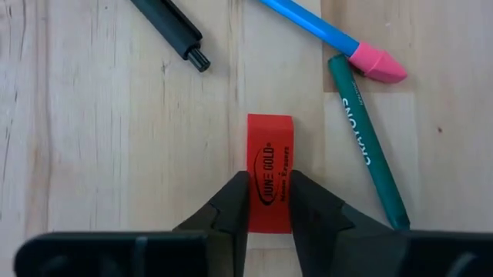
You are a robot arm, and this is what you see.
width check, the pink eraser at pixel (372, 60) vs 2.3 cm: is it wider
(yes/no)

No

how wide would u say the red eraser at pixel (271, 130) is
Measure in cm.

1.5 cm

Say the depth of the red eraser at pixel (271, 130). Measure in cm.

9.3 cm

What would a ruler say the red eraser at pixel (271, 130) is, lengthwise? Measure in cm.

4.4 cm

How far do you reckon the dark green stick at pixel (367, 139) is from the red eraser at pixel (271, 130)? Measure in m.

0.037 m

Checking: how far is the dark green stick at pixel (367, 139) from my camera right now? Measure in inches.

3.7 in

